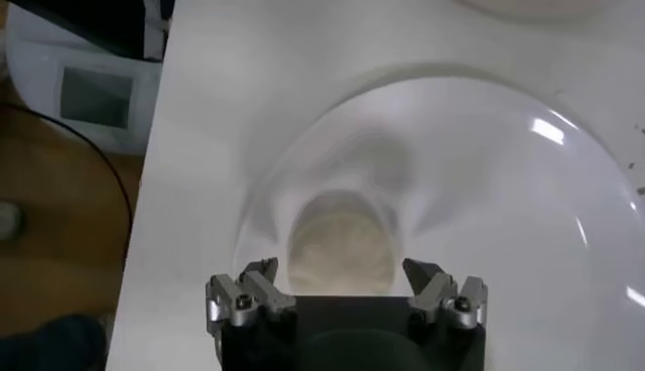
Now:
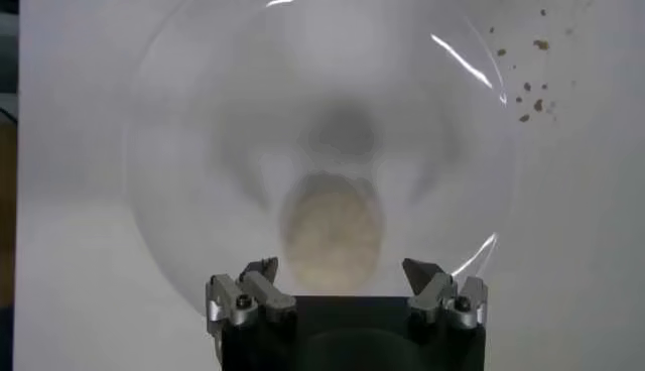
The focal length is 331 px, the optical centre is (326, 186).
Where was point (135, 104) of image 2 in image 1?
[252, 213]
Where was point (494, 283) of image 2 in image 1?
out of view
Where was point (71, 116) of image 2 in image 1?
[184, 211]
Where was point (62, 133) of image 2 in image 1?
[173, 227]
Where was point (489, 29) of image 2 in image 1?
[630, 163]
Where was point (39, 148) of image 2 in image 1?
[150, 240]
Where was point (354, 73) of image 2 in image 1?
[475, 198]
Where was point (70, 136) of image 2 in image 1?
[179, 231]
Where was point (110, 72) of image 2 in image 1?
[227, 171]
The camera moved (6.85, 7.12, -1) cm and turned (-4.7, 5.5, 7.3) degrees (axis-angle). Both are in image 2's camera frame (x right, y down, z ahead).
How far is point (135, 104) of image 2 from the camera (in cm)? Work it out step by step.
Match in image 1: (252, 213)
Lens distortion: small
Corrected for the turn = (252, 213) rotated by (4.7, -5.5, -7.3) degrees = (221, 198)
Parallax in y = 198 - 104 = 94 px
Pixels from centre = 198 - 186 = 12 px
Depth = (focal length * move down - pixels from centre * move ahead) / parallax = (331 * 7.12 - 12 * (-1)) / 94 = (2356.72 - (-12)) / 94 = 2368.72 / 94 = 25.2 cm
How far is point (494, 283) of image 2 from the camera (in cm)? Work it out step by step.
Match in image 1: out of view, so can't triangulate
Depth by eye: about 30.3 cm
